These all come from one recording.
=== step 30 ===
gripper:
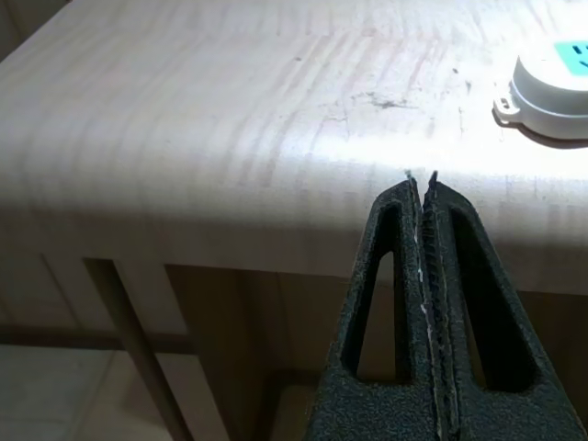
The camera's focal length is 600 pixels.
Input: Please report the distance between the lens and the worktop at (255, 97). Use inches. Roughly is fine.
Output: 13 inches.
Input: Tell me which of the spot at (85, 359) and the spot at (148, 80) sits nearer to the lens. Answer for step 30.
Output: The spot at (148, 80).
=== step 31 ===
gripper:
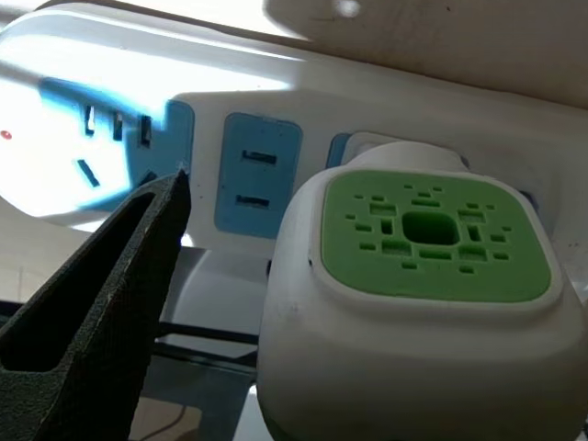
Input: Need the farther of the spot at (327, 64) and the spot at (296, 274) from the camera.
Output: The spot at (327, 64).
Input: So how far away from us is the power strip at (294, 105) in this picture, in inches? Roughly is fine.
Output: 6 inches.
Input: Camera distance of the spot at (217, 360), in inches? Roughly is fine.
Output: 17 inches.
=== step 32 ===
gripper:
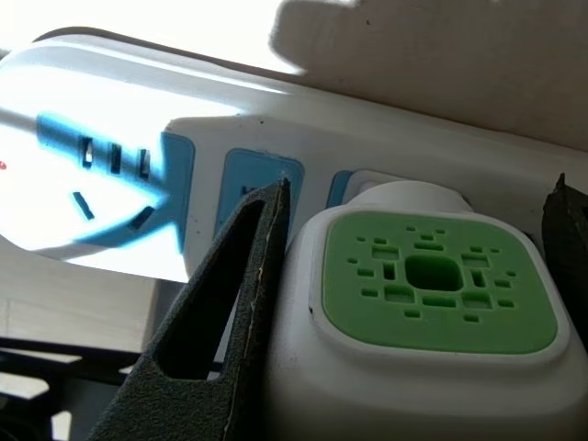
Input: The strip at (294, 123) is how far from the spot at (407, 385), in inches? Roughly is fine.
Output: 4 inches.
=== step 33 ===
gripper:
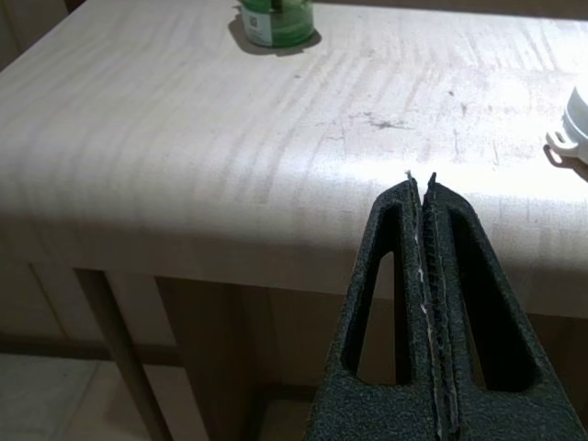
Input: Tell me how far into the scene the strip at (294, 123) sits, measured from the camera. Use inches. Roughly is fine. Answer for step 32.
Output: 6 inches.
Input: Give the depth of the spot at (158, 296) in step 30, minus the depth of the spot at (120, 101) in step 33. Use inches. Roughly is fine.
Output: 28 inches.
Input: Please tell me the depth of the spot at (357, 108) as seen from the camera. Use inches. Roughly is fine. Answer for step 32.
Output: 6 inches.
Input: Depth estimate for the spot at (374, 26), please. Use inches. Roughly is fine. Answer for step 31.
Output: 6 inches.
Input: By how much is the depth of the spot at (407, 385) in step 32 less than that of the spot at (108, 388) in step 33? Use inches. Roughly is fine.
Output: 41 inches.
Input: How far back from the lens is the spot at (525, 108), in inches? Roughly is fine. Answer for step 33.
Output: 12 inches.
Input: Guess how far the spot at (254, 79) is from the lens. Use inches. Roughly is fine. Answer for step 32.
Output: 6 inches.
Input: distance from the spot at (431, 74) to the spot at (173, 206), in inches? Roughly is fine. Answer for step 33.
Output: 7 inches.
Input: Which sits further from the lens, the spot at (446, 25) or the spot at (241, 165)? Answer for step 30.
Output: The spot at (446, 25).
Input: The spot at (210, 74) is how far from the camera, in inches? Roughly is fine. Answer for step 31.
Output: 6 inches.
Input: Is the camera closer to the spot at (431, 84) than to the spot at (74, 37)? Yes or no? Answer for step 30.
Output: Yes.
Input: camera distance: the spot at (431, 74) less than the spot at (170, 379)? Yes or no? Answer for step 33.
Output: Yes.
